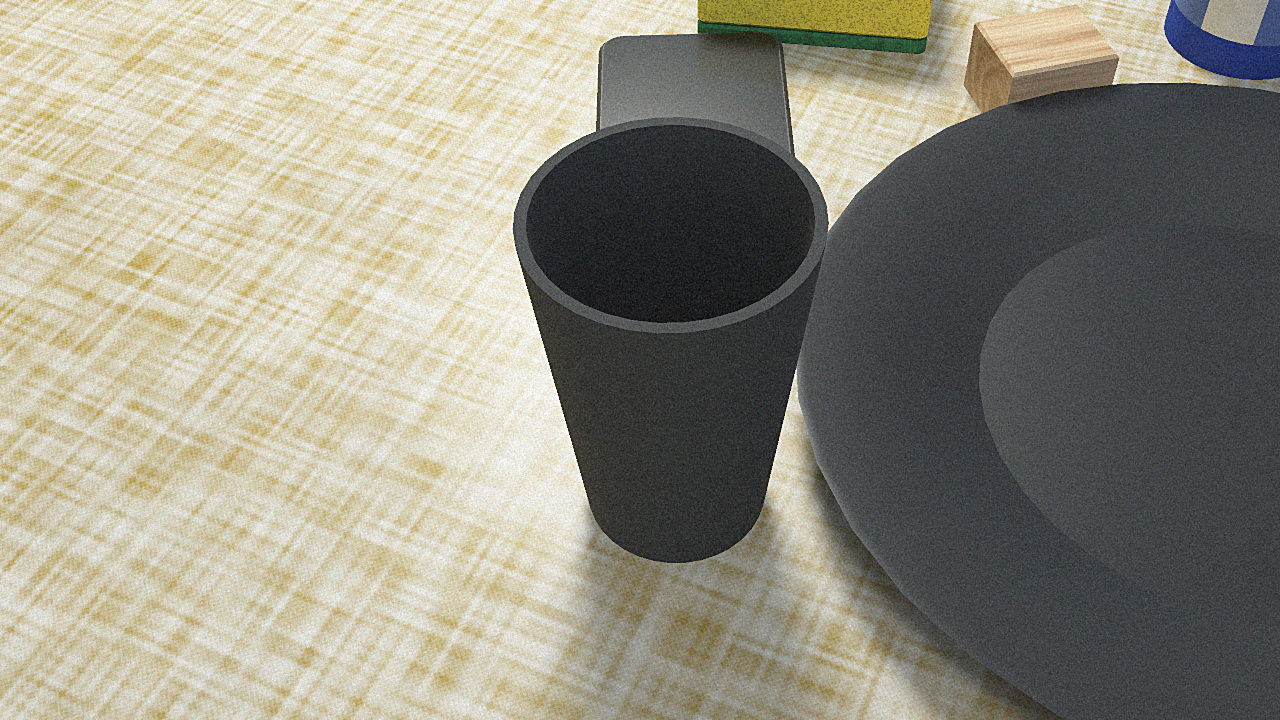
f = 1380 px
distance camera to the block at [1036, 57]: 47 cm.
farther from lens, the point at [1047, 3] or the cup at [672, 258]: The point at [1047, 3].
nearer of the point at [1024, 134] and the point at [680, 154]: The point at [680, 154].
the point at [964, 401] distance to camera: 40 cm.
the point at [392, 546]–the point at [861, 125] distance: 23 cm.
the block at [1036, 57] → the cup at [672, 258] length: 18 cm.
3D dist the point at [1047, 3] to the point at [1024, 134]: 10 cm.
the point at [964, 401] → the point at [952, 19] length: 20 cm.
